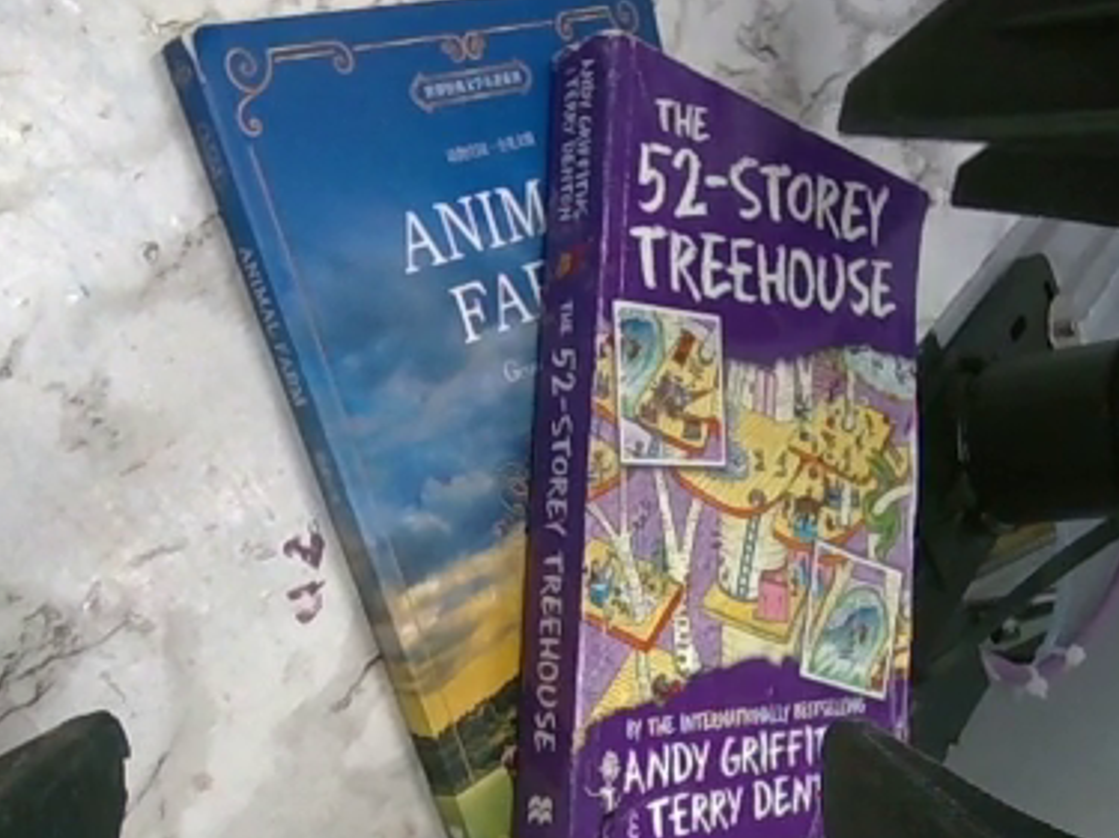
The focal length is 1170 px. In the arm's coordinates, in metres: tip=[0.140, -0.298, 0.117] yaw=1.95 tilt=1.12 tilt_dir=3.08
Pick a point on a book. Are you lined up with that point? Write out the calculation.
Book: pixel (723, 526)
Going straight down, the gripper lands at: (126, 726)
Error right in the image: about 0.141 m
Error up in the image: about 0.049 m
Image right, in the arm's axes = (cos(yaw), sin(yaw)) = (cos(1.95), sin(1.95)) = (-0.370, 0.929)
Image up, in the arm's axes = (-sin(yaw), cos(yaw)) = (-0.929, -0.370)
Move = error right * image right + error up * image up = 0.141 * (-0.370, 0.929) + 0.049 * (-0.929, -0.370) = (-0.098, 0.113) m
Goal = tip + move = (0.140, -0.298) + (-0.098, 0.113) = (0.042, -0.185) m
Length of the move = sqrt((-0.098)^2 + 0.113^2) = 0.150 m
Lined up (within 0.02 m)? 0.150 >= 0.02, so no
